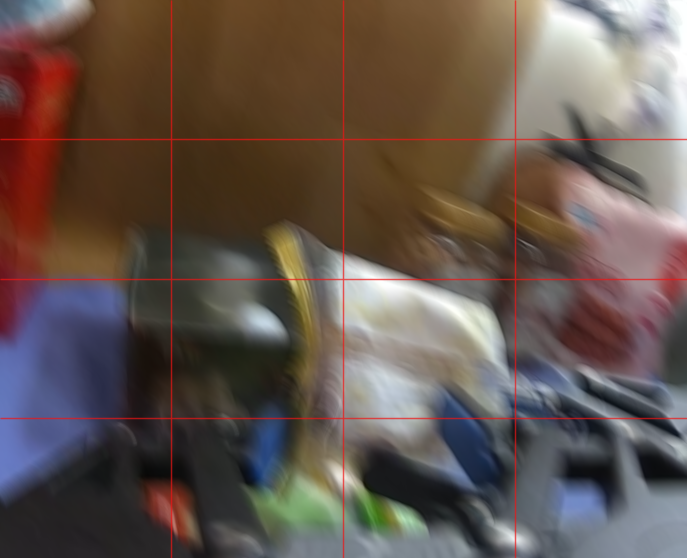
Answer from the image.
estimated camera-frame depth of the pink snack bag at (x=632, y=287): 47.8 centimeters
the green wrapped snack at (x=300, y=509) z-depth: 21.8 centimeters
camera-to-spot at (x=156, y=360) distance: 23.7 centimeters
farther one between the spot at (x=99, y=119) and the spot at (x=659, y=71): The spot at (x=659, y=71)
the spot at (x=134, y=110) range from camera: 35.7 centimeters
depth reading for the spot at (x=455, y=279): 42.7 centimeters
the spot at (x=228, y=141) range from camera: 39.9 centimeters
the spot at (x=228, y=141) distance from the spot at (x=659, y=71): 51.3 centimeters
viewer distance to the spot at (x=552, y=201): 51.7 centimeters
